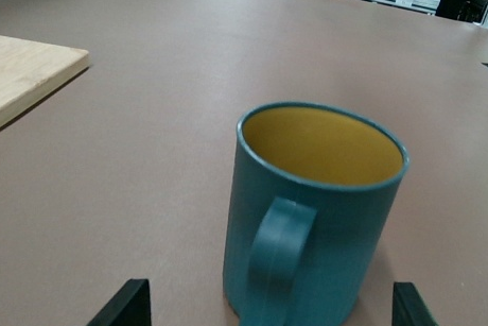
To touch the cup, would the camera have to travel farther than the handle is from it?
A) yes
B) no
A
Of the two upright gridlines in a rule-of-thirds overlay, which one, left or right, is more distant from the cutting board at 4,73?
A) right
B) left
A
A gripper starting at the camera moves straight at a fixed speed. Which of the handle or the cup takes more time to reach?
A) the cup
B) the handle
A
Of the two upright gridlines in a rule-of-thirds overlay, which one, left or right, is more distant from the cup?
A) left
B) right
A
